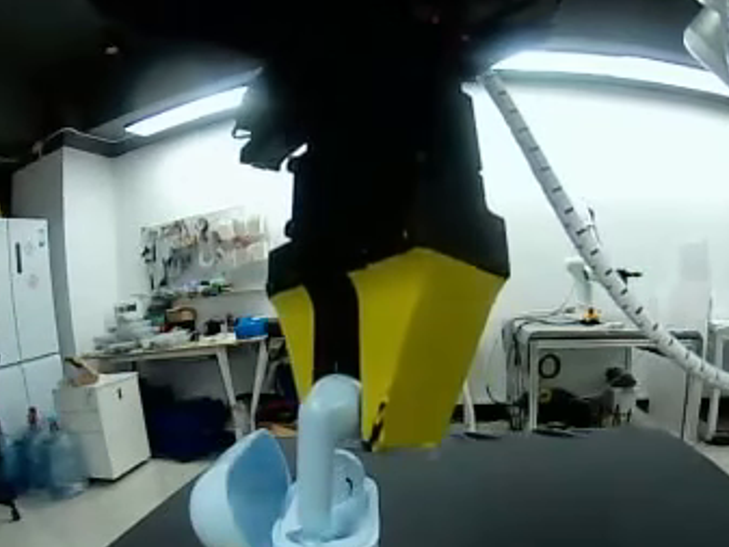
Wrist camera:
[request] Is the earbud @ (325, 435) nearer to the camera than the point at (174, 212), or the other way round?
[reply] The nearer one is the earbud @ (325, 435).
[request] how far away is the point at (165, 297) from the camera in this shot
Answer in m.
[reply] 3.47 m or so.
[request] What's the distance to the point at (206, 70) from the camera position? Answer in m.
[reply] About 3.05 m from the camera.
[request] Need depth of the point at (16, 429) from the camera. Answer in m.
[reply] Close to 2.34 m.
[request] Of the two, the point at (115, 59) and the point at (368, 543), which one is farther back?
[reply] Farther: the point at (115, 59)
[request] what is distance of the point at (133, 286) to the camera
Answer in m.
[reply] The point at (133, 286) sits about 3.56 m away.
